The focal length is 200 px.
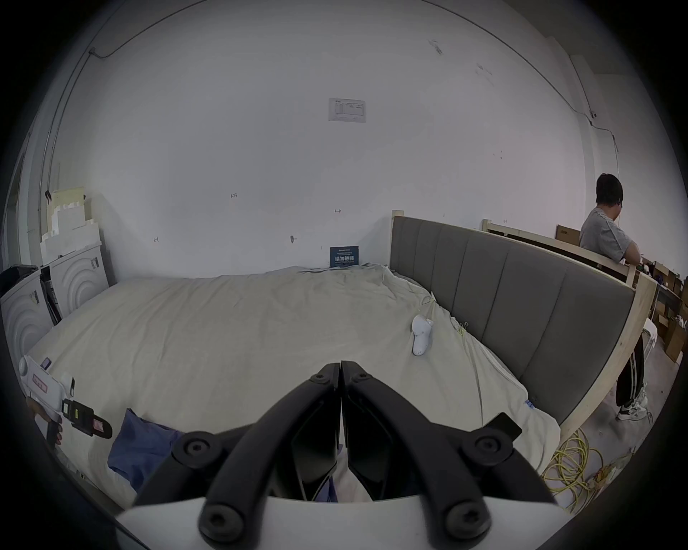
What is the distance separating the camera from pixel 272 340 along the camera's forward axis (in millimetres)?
543

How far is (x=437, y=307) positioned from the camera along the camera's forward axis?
25.22 inches

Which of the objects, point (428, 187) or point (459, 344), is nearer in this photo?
point (459, 344)

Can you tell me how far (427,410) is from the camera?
0.327m

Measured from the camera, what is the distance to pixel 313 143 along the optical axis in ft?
3.294

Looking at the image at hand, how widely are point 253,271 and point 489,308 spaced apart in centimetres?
120.7

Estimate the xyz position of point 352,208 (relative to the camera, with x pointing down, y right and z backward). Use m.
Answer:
(-0.400, 0.051, -1.172)

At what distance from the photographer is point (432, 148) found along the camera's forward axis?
110.7cm

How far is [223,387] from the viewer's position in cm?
36.8

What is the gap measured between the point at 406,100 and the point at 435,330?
138.1 cm

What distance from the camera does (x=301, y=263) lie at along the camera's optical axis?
1226 millimetres

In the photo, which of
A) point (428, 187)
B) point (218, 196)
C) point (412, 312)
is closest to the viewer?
point (412, 312)

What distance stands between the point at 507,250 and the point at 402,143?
3.387ft

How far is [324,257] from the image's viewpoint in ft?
4.072

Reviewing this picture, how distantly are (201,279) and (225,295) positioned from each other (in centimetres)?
39.3

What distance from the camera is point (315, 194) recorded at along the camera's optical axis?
43.75 inches

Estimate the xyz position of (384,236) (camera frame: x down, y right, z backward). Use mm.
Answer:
(-246, 254, -1263)

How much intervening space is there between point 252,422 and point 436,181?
1507 mm

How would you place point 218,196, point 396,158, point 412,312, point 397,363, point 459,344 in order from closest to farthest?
point 397,363 → point 459,344 → point 412,312 → point 218,196 → point 396,158

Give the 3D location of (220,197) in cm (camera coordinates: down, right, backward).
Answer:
(-46.5, -73.5, -100.6)

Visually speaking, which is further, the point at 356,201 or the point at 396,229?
the point at 356,201

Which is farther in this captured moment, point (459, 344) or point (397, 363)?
point (459, 344)

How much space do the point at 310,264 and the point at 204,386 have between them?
3.113 ft
